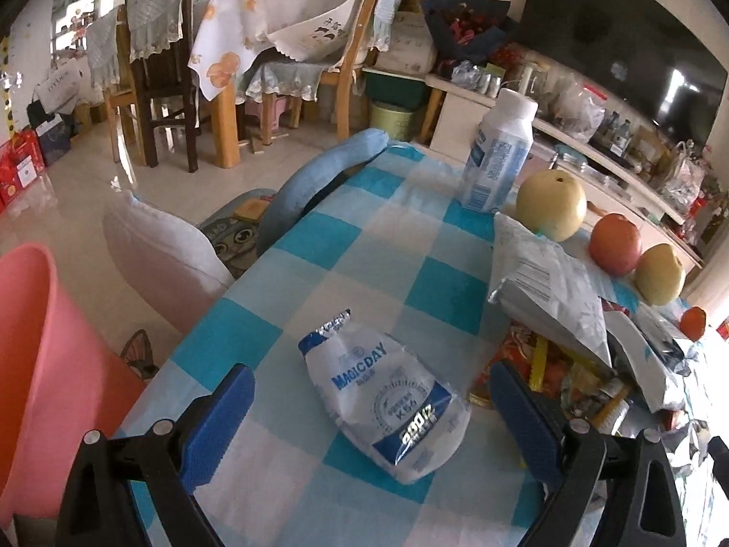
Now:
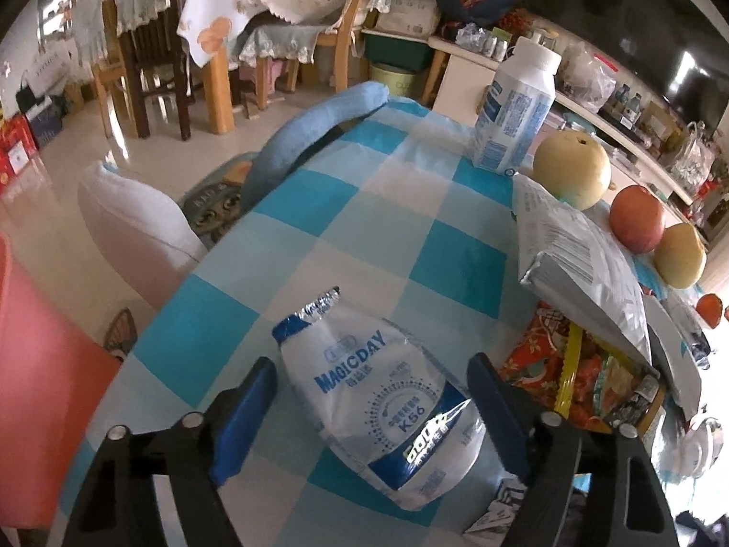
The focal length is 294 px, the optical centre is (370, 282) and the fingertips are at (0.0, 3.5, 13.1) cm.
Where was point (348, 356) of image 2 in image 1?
[357, 362]
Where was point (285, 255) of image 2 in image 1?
[302, 283]
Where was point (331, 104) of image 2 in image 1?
[337, 151]
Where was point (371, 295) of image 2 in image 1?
[374, 315]
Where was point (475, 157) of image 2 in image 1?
[463, 199]
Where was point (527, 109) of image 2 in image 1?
[508, 155]
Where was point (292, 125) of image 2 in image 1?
[303, 171]
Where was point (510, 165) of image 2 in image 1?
[494, 204]
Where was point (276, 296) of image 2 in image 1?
[295, 316]
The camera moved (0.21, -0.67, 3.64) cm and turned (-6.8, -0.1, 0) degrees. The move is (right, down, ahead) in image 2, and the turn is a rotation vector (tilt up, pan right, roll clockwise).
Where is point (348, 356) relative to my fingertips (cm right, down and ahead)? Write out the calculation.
Same point in image 1: (357, 362)
Lens distortion: small
Corrected for the turn = (357, 362) rotated by (6.8, 0.1, 0) degrees = (358, 326)
Shift in y = 326 − 356 = -30 px
Pixels from centre = 326 − 282 = 44 px
Depth = (focal length × move down − pixels from centre × move ahead) / shift = (294 × (-0.67) − 44 × 3.64) / (-30) = (-196.98 − 160.16) / (-30) = -357.14 / (-30) = 11.9 cm
Right of the camera = (x − centre x) × depth / focal length = (348 − 370) × 11.9 / 294 = -0.9 cm
Down from the camera = (y − centre y) × depth / focal length = (356 − 282) × 11.9 / 294 = 3.0 cm
Offset = (right, down, depth) − fingertips = (-0.9, 3.0, 11.9) − (0.0, 3.5, 13.1) = (-0.9, -0.5, -1.2) cm
Would the fingertips close on that exact spot? yes
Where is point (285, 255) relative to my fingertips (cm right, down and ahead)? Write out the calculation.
Same point in image 1: (302, 283)
Lens distortion: too large to triangulate
Depth ≈ 15.7 cm
Right of the camera ≈ -4.7 cm
Down from the camera ≈ -1.5 cm
Offset = (right, down, depth) − fingertips = (-4.7, -1.5, 15.7) − (0.0, 3.5, 13.1) = (-4.7, -5.0, 2.6) cm
Would the fingertips close on that exact spot? no
